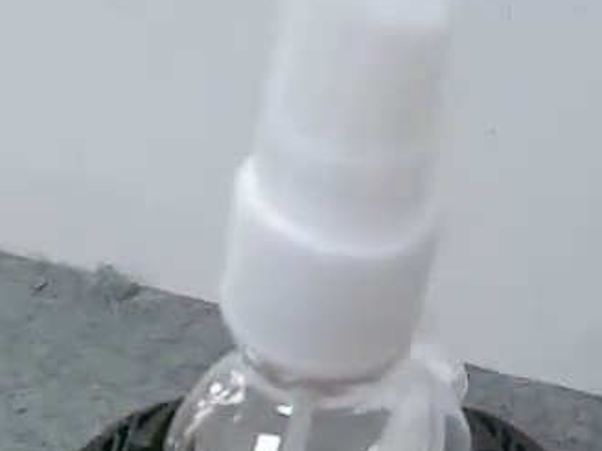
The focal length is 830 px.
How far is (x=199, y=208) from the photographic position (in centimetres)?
49.6

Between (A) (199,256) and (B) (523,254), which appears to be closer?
(B) (523,254)

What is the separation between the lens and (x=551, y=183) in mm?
386

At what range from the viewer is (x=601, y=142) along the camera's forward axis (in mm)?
367

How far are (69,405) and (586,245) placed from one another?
26.9 cm

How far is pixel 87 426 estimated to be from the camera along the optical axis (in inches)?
16.12

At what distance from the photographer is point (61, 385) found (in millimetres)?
441

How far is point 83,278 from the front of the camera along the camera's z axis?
1.789ft

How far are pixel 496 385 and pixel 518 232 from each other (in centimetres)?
8.2

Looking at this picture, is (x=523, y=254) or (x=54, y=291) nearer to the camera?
(x=523, y=254)

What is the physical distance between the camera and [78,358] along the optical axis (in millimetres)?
462

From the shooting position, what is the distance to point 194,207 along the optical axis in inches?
19.60

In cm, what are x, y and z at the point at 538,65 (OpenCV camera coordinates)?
(10.5, -7.1, 36.6)

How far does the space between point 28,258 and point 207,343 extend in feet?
0.564

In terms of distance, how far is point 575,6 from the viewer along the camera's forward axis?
34.9cm

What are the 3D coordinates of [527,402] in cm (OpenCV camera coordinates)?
(11.4, 8.9, 41.1)

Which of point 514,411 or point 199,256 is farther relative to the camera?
point 199,256

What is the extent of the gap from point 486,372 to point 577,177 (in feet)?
0.387

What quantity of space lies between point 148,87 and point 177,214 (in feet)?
0.256

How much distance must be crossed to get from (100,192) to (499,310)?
259 mm

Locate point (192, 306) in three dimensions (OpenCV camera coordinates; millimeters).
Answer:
(-66, 50, 509)
